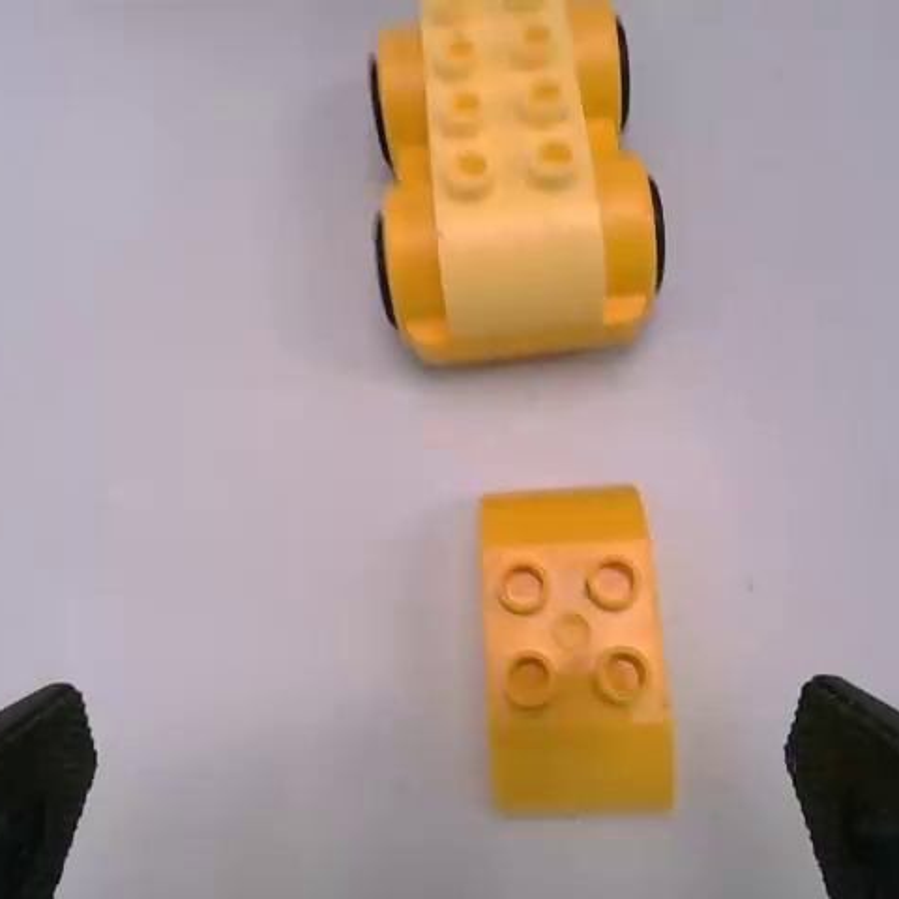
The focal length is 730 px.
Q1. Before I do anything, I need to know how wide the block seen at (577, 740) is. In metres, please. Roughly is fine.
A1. About 0.03 metres.

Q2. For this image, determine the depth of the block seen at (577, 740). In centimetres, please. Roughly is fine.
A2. 12 centimetres.

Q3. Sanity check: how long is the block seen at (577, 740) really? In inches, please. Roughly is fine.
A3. My estimate is 2 inches.

